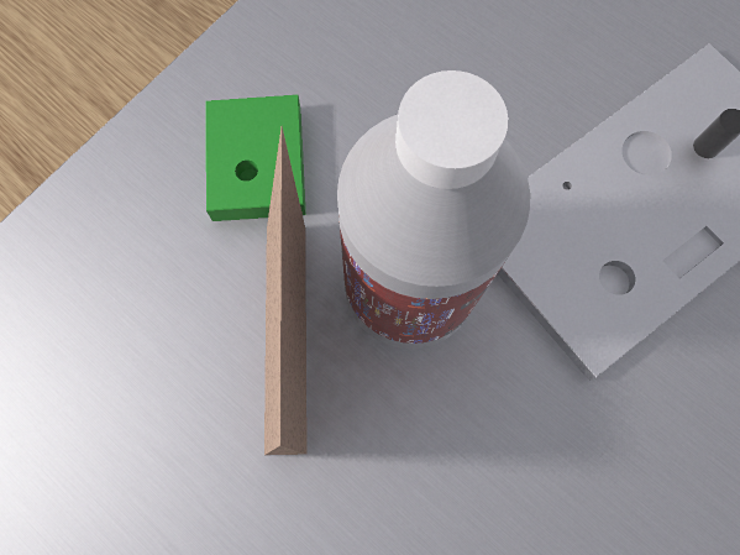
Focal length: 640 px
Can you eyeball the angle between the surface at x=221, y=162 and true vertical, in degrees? 90°
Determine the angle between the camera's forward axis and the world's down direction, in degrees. 17°
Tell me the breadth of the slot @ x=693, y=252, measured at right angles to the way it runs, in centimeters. 1.2 cm
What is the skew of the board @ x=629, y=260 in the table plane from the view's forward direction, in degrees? 50°
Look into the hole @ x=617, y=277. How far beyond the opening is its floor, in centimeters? 0.8 cm
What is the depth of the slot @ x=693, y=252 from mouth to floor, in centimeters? 0.3 cm
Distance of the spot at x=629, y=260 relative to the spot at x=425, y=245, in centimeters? 16.7 cm
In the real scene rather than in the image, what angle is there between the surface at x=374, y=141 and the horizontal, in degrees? 58°
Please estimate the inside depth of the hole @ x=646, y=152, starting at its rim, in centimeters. 0.3 cm
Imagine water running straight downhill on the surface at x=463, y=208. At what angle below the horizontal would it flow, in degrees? 58°
